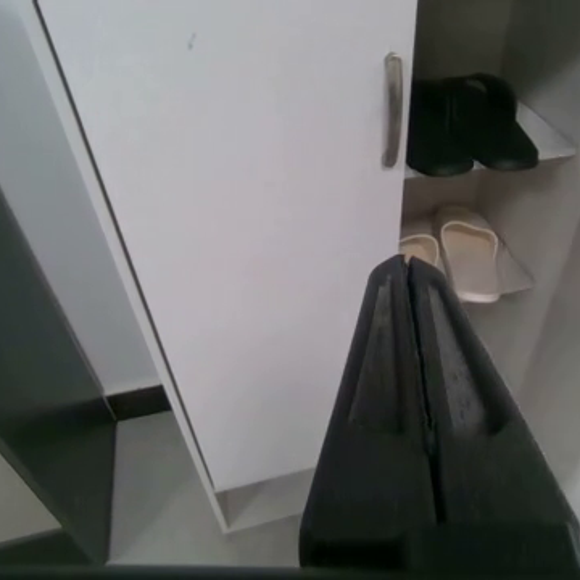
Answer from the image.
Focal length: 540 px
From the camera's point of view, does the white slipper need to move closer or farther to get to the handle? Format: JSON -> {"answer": "closer"}
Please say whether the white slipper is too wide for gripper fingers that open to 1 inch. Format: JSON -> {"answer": true}
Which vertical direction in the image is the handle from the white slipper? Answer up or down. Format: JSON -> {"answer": "up"}
